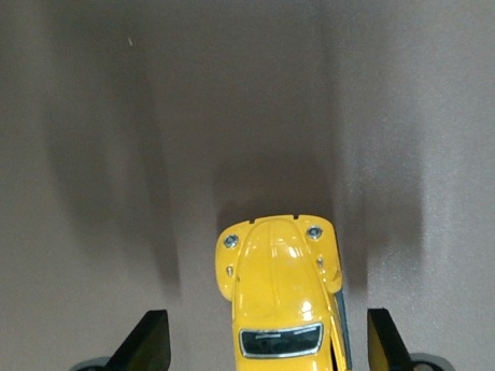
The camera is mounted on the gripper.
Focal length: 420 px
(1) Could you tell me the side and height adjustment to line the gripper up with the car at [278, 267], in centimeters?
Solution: right by 0.5, up by 3.1
